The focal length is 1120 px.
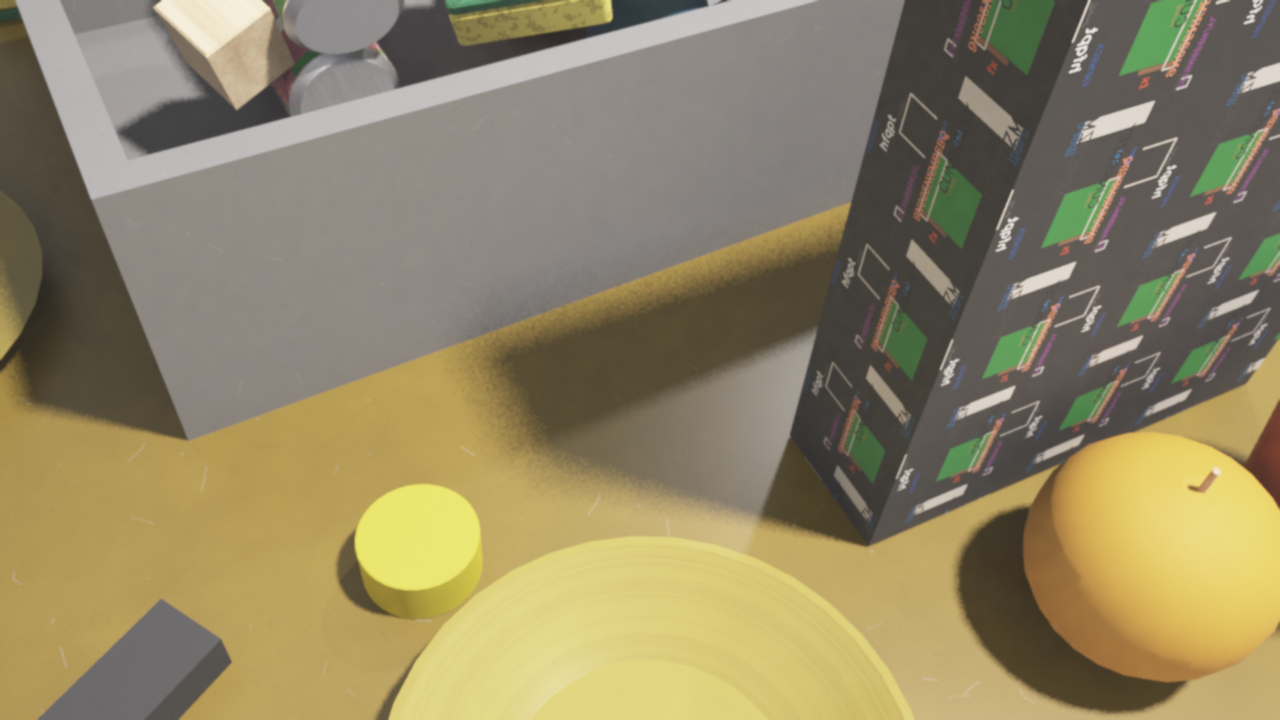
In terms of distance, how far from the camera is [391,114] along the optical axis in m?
0.371

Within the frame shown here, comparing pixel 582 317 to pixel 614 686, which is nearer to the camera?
pixel 614 686

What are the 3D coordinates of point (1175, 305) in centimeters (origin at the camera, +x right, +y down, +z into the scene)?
(18.3, -1.9, 38.3)

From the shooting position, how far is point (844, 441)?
1.326 feet

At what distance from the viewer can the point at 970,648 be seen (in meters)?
0.388

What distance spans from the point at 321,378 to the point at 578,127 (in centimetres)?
14.0

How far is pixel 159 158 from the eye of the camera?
1.145ft

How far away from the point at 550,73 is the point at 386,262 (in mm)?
92

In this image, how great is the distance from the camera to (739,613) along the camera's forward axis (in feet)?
1.229

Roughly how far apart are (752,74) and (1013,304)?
0.538ft

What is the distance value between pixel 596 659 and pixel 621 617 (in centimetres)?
1.6

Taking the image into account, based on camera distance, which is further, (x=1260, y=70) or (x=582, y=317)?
(x=582, y=317)

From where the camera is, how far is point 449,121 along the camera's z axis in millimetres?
383

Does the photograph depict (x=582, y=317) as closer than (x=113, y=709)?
No

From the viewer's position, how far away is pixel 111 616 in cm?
37.6

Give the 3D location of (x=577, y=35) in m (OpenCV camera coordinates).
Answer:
(-0.034, -0.178, 0.614)

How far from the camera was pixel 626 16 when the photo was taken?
52.6 centimetres
